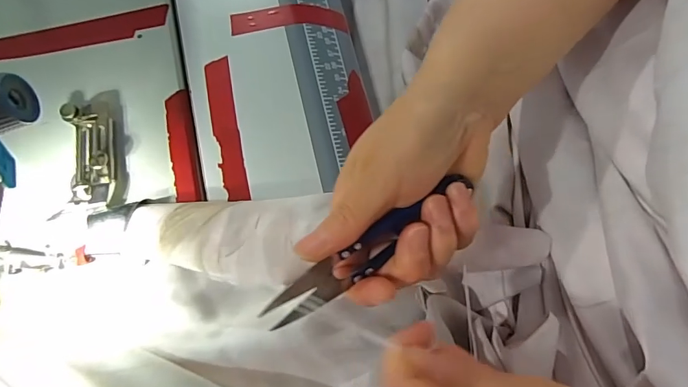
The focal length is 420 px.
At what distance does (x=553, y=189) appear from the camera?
288 mm

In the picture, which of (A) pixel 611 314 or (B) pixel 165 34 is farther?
(B) pixel 165 34

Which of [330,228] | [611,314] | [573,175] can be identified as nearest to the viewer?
[330,228]

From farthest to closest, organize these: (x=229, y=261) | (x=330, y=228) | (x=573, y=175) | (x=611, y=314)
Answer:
(x=573, y=175)
(x=611, y=314)
(x=229, y=261)
(x=330, y=228)

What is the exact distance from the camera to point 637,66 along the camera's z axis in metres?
0.273

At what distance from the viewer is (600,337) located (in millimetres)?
253

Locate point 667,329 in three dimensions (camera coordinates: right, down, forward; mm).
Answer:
(168, 71, 220)

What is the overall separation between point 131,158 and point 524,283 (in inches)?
10.81

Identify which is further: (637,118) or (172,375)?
(637,118)

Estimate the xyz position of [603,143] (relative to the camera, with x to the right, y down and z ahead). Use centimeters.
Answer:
(16.8, -3.3, 27.5)

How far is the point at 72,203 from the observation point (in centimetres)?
27.1

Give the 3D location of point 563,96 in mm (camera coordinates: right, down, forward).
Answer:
(159, -71, 308)

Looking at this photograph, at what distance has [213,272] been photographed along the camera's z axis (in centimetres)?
22.6

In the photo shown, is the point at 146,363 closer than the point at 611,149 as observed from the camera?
Yes

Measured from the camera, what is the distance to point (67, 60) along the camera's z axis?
0.995ft

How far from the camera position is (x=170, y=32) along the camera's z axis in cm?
30.3

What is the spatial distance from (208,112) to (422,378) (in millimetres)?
218

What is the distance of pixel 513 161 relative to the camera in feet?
1.062

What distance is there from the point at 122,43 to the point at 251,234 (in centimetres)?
18.2

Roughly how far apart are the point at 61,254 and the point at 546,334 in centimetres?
29.6

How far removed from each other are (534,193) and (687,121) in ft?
0.361

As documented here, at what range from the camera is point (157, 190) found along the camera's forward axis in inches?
10.88

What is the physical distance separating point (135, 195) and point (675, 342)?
319 mm
